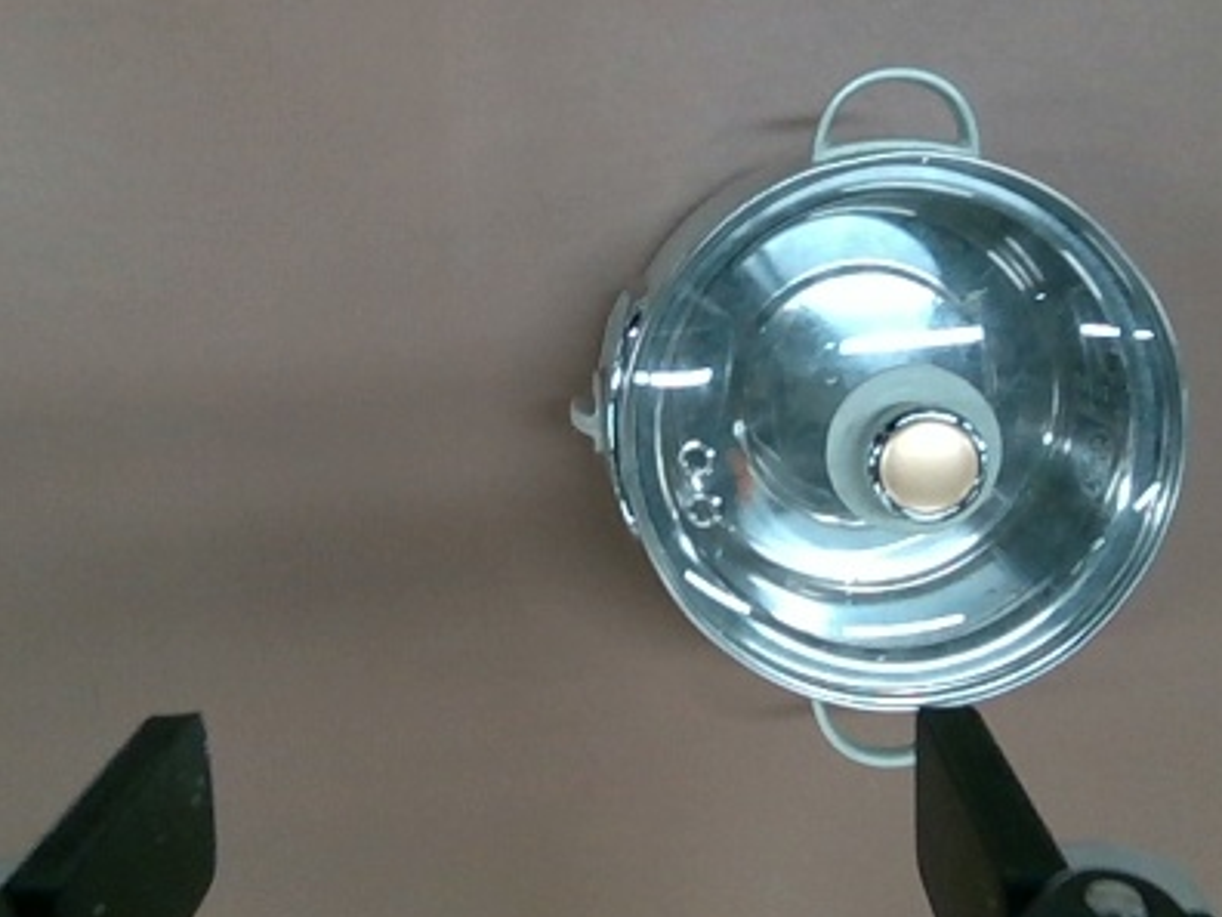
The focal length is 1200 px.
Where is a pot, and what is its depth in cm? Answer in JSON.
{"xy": [887, 406], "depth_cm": 47.7}
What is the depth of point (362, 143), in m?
0.633
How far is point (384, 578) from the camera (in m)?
0.652
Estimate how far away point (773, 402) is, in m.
0.596
